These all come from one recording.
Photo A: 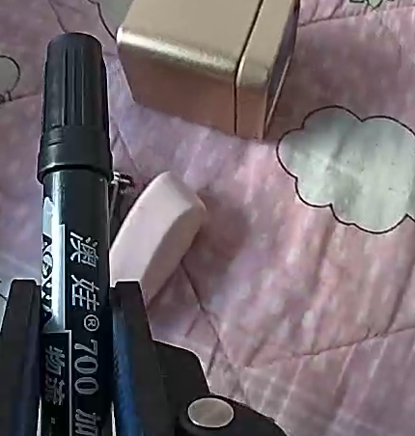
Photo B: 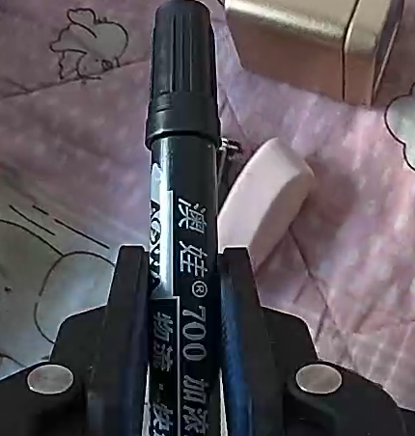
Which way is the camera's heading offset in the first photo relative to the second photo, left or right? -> right
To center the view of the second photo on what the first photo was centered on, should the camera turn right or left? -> right
